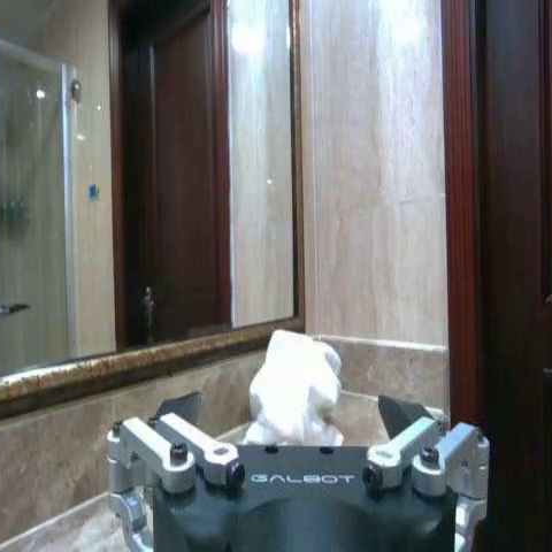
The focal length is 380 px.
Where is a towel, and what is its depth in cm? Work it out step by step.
Position in the image: (296, 385)
Edge pixels: (250, 386), (340, 389)
Apparent size = sqrt((340 - 250)^2 + (389 - 386)^2) = 90 px
Actual size ≈ 19.1 cm
Depth = focal length * actual size / apparent size = 380 * 19.1 / 90 = 80.6 cm
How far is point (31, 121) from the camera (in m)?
2.10
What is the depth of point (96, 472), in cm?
59.8
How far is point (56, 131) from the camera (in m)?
2.07
